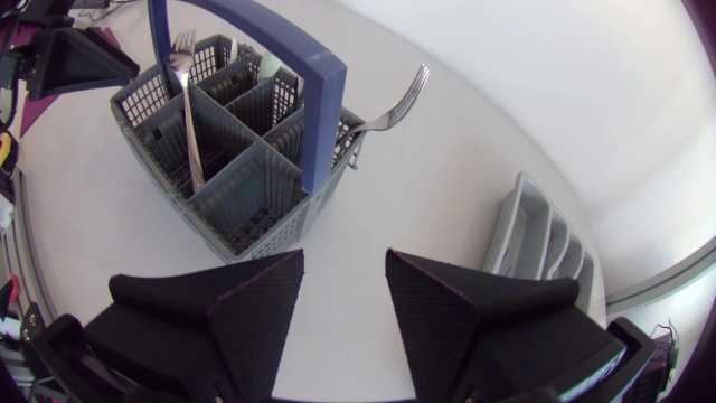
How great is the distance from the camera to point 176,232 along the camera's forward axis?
0.764ft

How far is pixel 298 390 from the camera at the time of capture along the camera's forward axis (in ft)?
0.63

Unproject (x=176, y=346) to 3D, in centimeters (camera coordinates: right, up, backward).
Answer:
(-3.4, -3.1, -3.5)

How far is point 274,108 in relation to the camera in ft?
0.80

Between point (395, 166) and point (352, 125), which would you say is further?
point (395, 166)

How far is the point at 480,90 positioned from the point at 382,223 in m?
0.48

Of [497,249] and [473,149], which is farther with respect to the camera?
[473,149]

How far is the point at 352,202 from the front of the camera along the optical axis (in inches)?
12.13

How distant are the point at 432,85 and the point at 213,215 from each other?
19.08 inches

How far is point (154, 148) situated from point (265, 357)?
219 millimetres

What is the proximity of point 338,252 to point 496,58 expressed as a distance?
1.818 feet

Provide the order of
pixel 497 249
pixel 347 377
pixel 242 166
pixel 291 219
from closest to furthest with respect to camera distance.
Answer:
1. pixel 291 219
2. pixel 242 166
3. pixel 347 377
4. pixel 497 249

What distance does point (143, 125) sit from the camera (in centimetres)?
16.9

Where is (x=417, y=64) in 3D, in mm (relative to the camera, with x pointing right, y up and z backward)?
(160, 284, -517)

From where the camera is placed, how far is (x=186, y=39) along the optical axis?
0.17 metres

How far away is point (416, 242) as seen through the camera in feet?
1.00

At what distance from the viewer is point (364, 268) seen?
272 mm

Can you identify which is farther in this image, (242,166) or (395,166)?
(395,166)

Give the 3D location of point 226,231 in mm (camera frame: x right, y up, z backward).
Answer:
(-110, -39, -211)

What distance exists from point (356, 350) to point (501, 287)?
21.9 cm

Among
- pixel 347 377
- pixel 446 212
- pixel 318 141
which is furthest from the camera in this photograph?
pixel 446 212

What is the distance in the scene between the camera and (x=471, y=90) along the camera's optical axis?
0.54m

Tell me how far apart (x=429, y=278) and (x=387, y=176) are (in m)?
0.27
